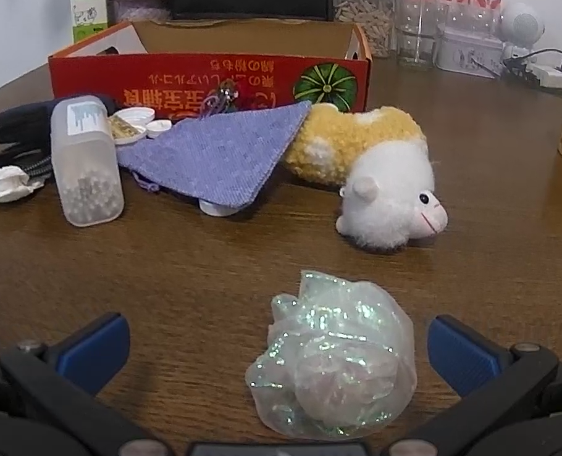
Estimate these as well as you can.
Determine the additional camera distance of pixel (193, 191) over pixel (226, 418).

12.6 cm

The bench at (527, 258) or pixel (220, 333), farther from camera?

The bench at (527, 258)

Tell me the distance from the viewpoint to pixel (42, 244).

27.1 cm

Which is at less depth: pixel (480, 144) or pixel (316, 417)?

Pixel (316, 417)

